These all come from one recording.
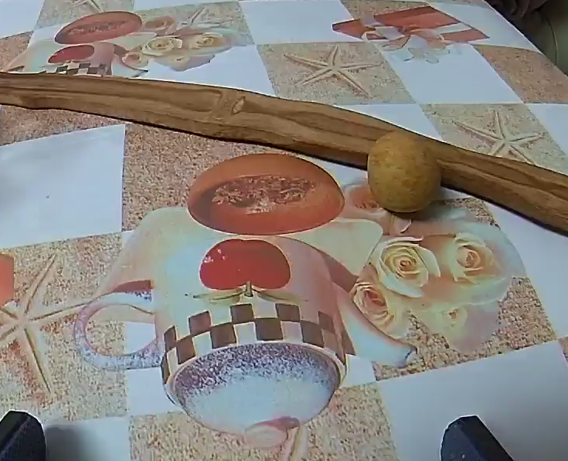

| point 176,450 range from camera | 10.4 centimeters. |
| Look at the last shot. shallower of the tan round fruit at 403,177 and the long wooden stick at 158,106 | The tan round fruit. |
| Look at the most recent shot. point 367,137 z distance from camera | 17.2 centimeters. |
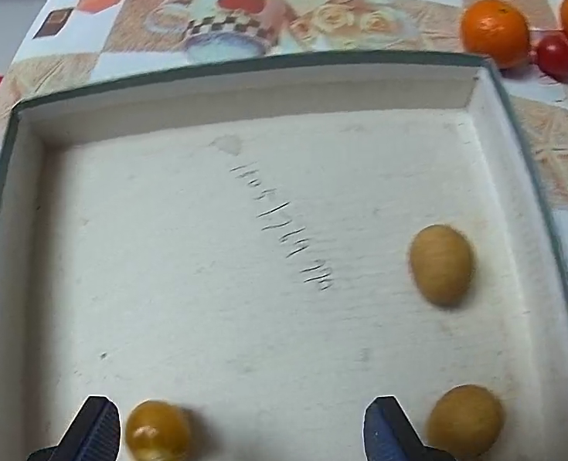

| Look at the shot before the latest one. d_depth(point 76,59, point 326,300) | 9.1 centimeters. |
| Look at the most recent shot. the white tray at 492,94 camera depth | 18.6 centimeters. |
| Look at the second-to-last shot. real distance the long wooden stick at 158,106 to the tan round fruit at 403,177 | 10.0 centimeters. |
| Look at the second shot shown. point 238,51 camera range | 23.0 centimeters. |
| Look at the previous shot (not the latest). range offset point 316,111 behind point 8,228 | 3.6 centimeters. |
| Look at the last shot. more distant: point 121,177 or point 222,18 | Point 222,18. |
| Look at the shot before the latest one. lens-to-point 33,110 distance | 19.6 centimeters. |
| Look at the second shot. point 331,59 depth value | 18.6 centimeters. |
